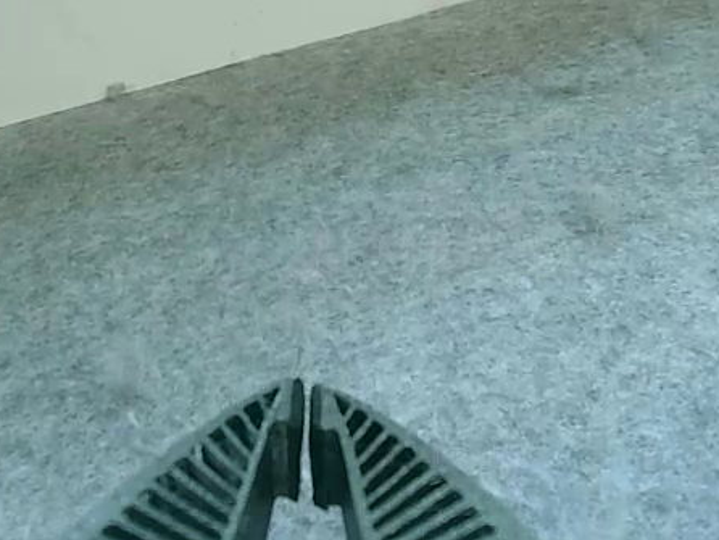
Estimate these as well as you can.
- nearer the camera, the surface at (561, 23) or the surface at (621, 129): The surface at (621, 129)
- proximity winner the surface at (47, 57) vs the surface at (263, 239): The surface at (263, 239)
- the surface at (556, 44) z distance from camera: 400 mm
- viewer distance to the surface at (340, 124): 367 mm
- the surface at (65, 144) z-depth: 386 mm
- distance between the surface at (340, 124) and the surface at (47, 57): 168 mm
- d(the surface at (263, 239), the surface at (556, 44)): 208 mm
